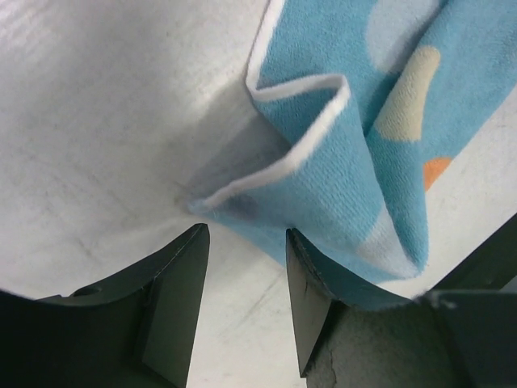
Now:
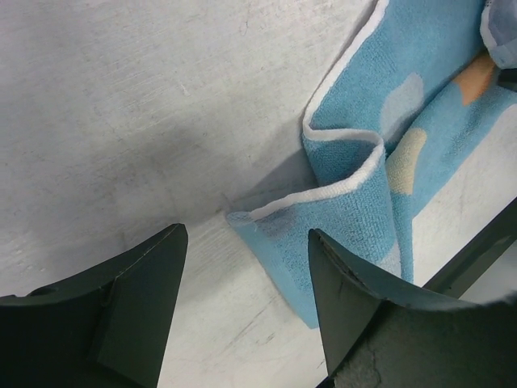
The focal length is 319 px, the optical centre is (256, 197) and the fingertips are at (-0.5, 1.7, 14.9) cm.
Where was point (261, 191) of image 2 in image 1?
[223, 169]
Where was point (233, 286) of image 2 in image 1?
[228, 265]
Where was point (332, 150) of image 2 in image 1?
[293, 108]
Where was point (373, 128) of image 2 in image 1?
[359, 62]
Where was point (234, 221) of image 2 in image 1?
[196, 209]
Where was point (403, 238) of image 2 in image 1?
[411, 197]
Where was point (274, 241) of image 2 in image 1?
[250, 222]
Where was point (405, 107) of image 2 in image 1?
[406, 19]
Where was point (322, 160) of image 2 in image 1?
[283, 122]
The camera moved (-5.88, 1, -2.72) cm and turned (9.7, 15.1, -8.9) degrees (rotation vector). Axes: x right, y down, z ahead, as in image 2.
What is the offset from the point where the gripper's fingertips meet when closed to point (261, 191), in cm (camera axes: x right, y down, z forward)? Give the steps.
In image 1: (223, 169)
Lens distortion: small
Corrected for the turn = (223, 169) rotated by (-9.7, -15.1, 8.9) degrees = (135, 211)
Disparity in x = 135 − 261 = -126 px
Pixels from centre = 135 − 256 = -121 px
Depth = (focal length × move right − pixels from centre × move ahead) ÷ disparity = (319 × (-5.88) − (-121) × (-2.72)) ÷ (-126) = (-1875.72 − 329.12) ÷ (-126) = -2204.84 ÷ (-126) = 17.5 cm
Right of the camera = (x − centre x) × depth ÷ focal length = (261 − 256) × 17.5 ÷ 319 = 0.3 cm
Down from the camera = (y − centre y) × depth ÷ focal length = (191 − 197) × 17.5 ÷ 319 = -0.3 cm
From the fingertips = (right, down, depth) − fingertips = (0.3, -0.3, 17.5) − (-0.5, 1.7, 14.9) = (0.8, -2.0, 2.6) cm
Between the fingers? no
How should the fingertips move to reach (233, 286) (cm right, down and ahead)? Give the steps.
In image 1: (228, 265)
Lens distortion: small
Corrected for the turn = (228, 265) rotated by (-9.7, -15.1, 8.9) degrees = (119, 318)
Disparity in x = 119 − 233 = -114 px
Pixels from centre = 119 − 256 = -137 px
Depth = (focal length × move right − pixels from centre × move ahead) ÷ disparity = (319 × (-5.88) − (-137) × (-2.72)) ÷ (-114) = (-1875.72 − 372.64) ÷ (-114) = -2248.36 ÷ (-114) = 19.7 cm
Right of the camera = (x − centre x) × depth ÷ focal length = (233 − 256) × 19.7 ÷ 319 = -1.4 cm
Down from the camera = (y − centre y) × depth ÷ focal length = (286 − 197) × 19.7 ÷ 319 = 5.5 cm
From the fingertips = (right, down, depth) − fingertips = (-1.4, 5.5, 19.7) − (-0.5, 1.7, 14.9) = (-0.9, 3.8, 4.8) cm
Between the fingers? no
